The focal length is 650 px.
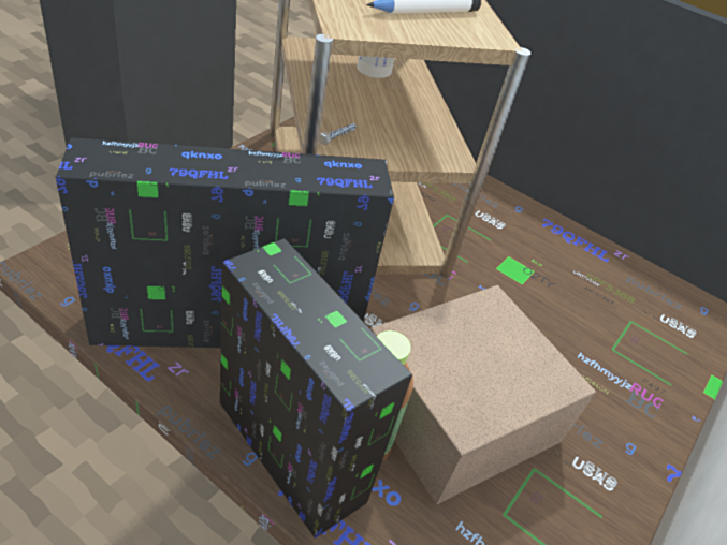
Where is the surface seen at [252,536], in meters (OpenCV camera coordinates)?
(-0.222, 0.531, 1.304)

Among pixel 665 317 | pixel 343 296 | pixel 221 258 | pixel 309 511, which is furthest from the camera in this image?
pixel 665 317

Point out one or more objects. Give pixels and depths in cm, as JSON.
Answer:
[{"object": "box", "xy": [306, 383], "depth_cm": 46.6}, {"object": "marker", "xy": [429, 2], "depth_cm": 64.9}, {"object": "bolt", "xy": [335, 133], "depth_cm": 72.4}]

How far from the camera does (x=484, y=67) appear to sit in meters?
1.050

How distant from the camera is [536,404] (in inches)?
23.52

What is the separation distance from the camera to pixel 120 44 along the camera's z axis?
163.6 centimetres

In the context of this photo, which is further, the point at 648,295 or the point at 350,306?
the point at 648,295

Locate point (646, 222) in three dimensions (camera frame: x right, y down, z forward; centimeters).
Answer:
(43.4, -7.6, 101.4)

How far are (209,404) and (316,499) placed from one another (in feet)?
0.556

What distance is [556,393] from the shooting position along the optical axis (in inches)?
24.06

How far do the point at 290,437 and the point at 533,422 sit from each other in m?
0.217

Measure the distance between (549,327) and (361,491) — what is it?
35.0 cm

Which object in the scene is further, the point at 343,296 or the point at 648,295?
the point at 648,295

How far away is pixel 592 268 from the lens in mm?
894

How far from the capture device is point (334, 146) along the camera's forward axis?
0.722 meters

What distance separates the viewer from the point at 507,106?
665 millimetres

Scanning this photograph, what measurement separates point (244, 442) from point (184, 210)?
0.228m

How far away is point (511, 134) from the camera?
1.080 metres
